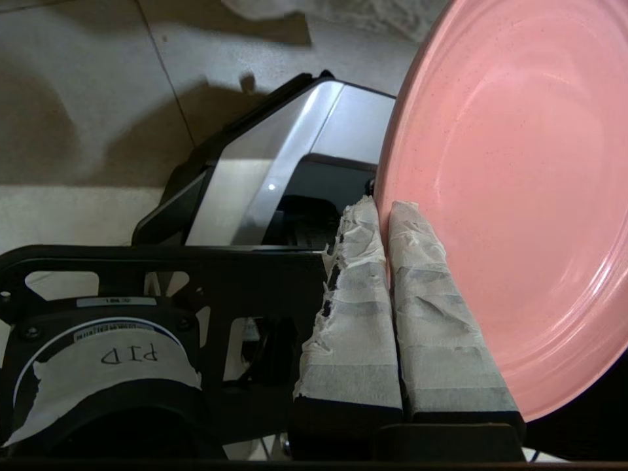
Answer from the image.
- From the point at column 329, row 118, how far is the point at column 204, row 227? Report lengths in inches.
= 7.8
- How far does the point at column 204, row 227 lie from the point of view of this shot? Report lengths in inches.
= 20.1
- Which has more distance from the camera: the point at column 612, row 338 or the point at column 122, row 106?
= point at column 122, row 106
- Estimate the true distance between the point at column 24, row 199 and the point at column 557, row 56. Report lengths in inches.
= 26.7
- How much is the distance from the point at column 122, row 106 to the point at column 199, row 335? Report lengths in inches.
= 19.4
